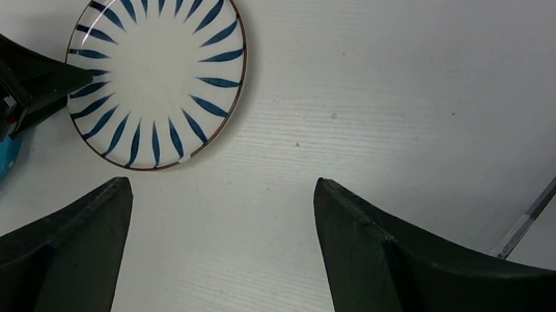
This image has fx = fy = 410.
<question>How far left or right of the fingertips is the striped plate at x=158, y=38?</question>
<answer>6.3 cm to the left</answer>
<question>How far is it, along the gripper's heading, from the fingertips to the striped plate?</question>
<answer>24.7 cm</answer>
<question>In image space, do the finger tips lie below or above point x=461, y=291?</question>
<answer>above</answer>
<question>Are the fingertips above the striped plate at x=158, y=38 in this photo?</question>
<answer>no</answer>
